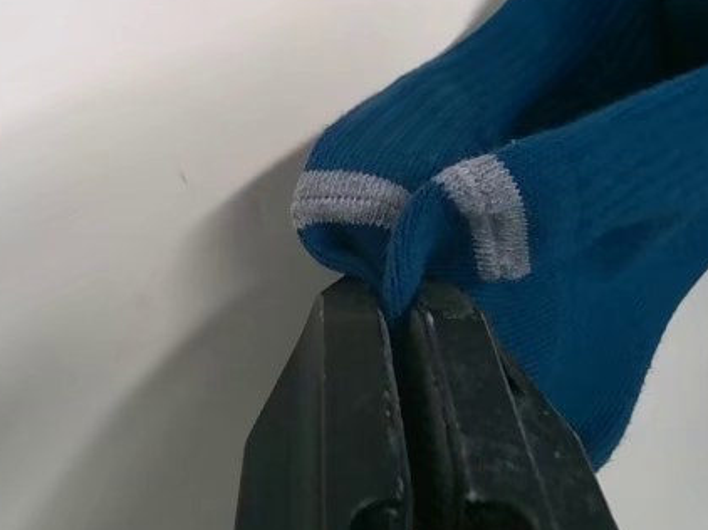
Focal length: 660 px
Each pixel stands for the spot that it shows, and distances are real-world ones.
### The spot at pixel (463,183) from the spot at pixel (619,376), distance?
7.1 cm

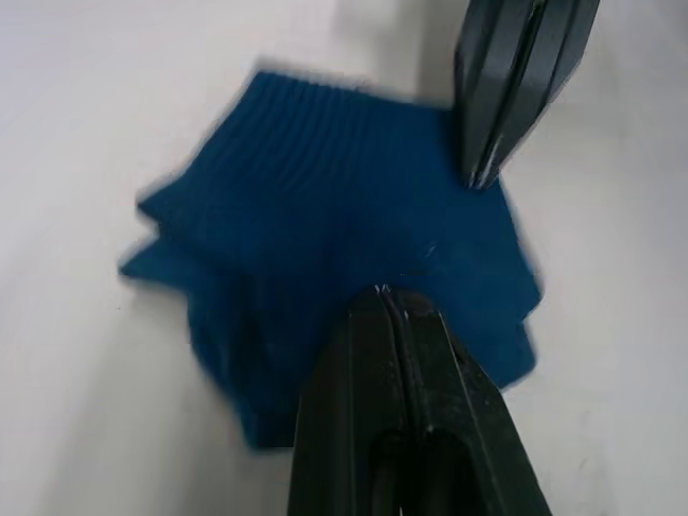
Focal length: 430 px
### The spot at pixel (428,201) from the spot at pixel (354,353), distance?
6.1 cm

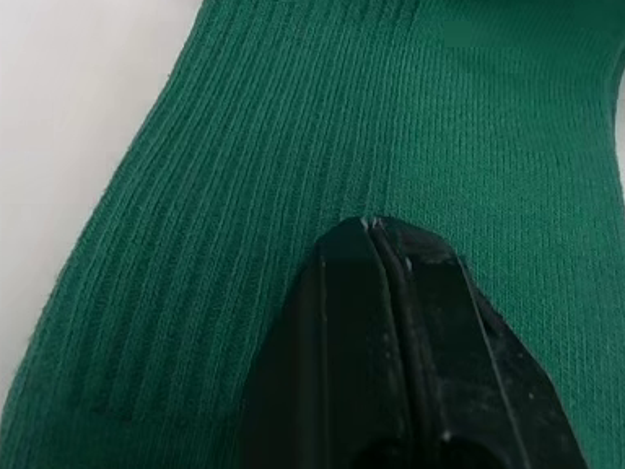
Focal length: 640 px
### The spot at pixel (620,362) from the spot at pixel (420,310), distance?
5.0 cm

